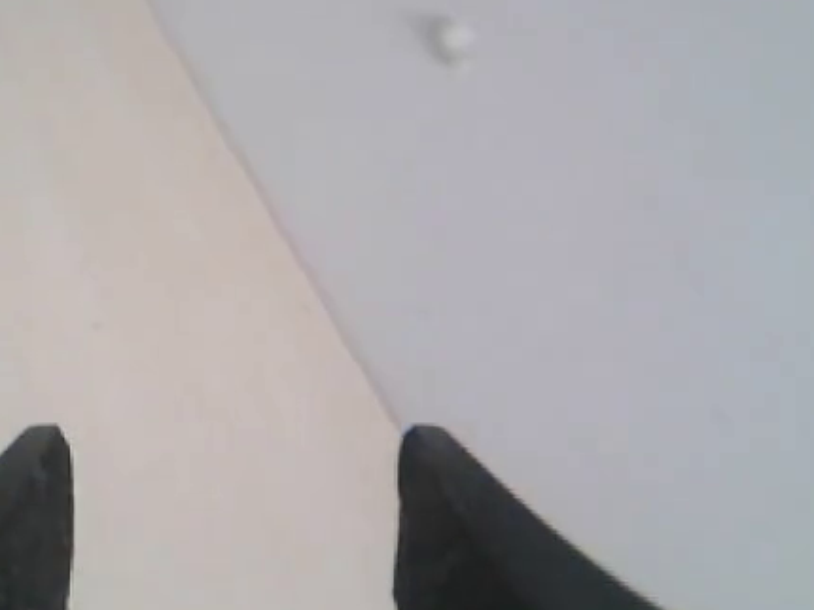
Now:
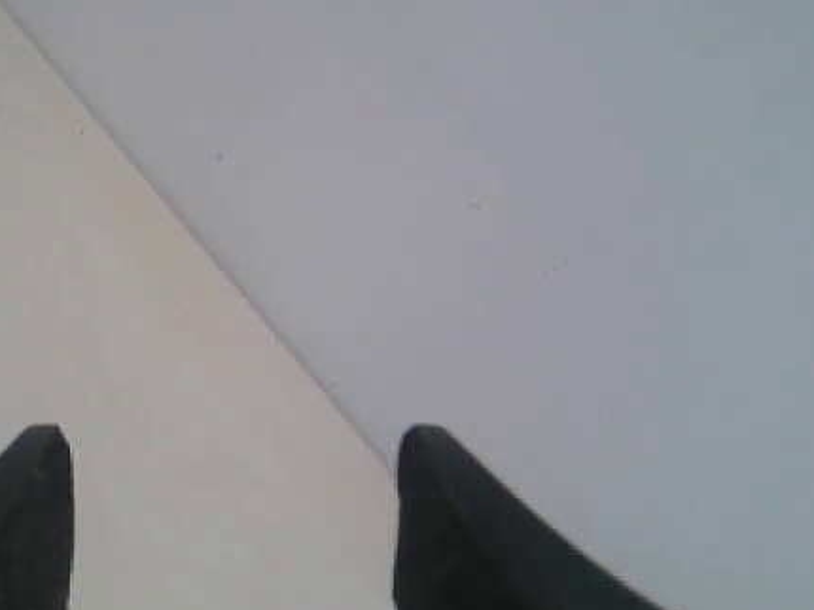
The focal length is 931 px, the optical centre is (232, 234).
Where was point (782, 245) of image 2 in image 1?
out of view
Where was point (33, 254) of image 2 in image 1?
[211, 374]
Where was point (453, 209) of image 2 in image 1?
[689, 409]
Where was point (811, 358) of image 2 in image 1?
out of view
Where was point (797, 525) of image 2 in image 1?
out of view
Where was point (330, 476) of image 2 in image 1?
out of view
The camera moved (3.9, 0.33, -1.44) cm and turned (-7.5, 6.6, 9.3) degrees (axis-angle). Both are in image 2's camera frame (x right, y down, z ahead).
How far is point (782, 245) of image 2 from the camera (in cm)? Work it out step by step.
Same point in image 1: out of view, so can't triangulate
Depth ≈ 29.0 cm
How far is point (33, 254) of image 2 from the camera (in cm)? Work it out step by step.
Same point in image 1: (211, 374)
Lens distortion: small
With the camera's turn undone = (211, 374) rotated by (7.5, -6.6, -9.3) degrees = (117, 262)
Parallax in x = 117 - 33 = 84 px
Pixels from centre = 117 - 232 = -115 px
Depth = (focal length * move right - pixels from centre * move ahead) / parallax = (931 * 3.9 - (-115) * (-1.44)) / 84 = (3630.9 - 165.6) / 84 = 3465.3 / 84 = 41.3 cm
